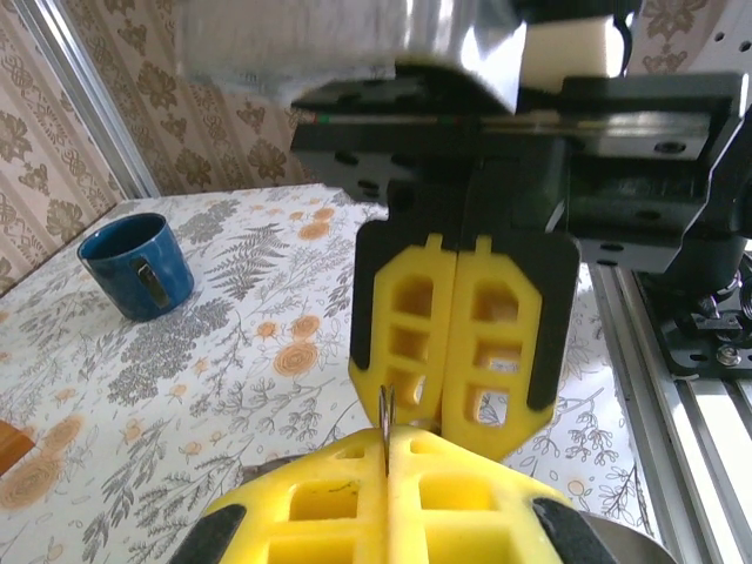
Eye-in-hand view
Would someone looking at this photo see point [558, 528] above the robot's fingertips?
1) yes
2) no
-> 2) no
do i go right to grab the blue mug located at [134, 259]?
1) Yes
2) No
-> 2) No
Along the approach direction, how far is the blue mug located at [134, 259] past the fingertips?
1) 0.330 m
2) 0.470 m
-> 1) 0.330 m
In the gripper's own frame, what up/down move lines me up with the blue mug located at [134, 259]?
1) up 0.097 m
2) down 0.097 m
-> 2) down 0.097 m
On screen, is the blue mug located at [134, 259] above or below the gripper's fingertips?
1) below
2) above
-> 2) above
